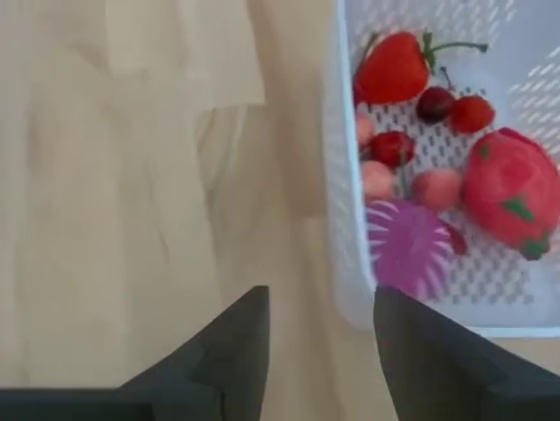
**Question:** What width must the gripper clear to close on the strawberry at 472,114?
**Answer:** Probably around 2.5 centimeters.

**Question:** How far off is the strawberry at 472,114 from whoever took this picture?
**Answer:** Estimated at 23.3 centimeters.

